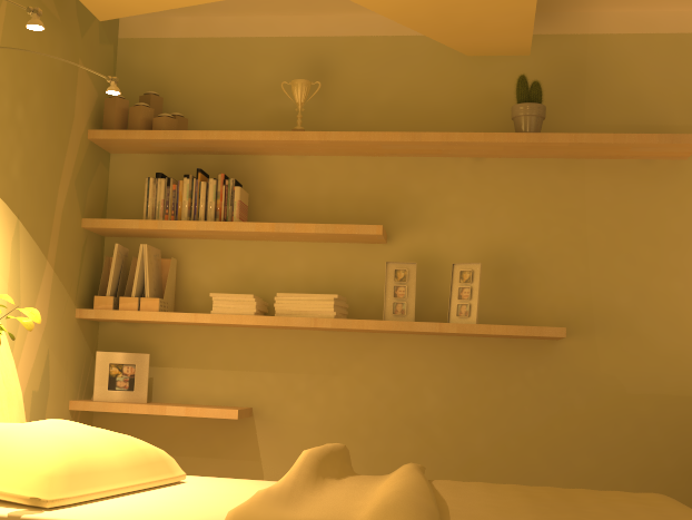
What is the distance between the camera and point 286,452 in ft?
14.4

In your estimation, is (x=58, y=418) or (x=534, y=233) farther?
(x=534, y=233)

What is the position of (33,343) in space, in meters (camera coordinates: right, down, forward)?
(-1.23, 0.33, 3.84)

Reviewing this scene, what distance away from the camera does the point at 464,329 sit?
160 inches

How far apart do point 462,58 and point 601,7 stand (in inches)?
25.0

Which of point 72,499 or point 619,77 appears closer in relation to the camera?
point 72,499

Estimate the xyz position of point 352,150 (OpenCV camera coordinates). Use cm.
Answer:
(3, -49, 441)

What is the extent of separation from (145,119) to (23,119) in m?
0.76

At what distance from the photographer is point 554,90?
4.46 metres

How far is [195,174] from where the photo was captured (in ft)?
15.1

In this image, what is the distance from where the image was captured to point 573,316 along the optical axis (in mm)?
4332

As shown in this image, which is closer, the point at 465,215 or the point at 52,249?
the point at 52,249

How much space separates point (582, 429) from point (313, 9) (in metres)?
2.22

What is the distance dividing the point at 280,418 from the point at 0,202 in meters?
1.60

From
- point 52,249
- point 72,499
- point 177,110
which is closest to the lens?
point 72,499

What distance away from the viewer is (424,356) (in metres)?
4.38

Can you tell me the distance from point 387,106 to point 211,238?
3.30 feet

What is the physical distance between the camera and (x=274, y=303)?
4251mm

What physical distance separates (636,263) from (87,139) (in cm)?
247

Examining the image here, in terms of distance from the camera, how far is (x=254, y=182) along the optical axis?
14.9 feet

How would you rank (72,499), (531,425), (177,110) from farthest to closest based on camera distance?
(177,110)
(531,425)
(72,499)

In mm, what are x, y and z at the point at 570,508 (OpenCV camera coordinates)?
(588, 653, 2623)

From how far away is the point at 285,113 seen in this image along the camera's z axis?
458 centimetres
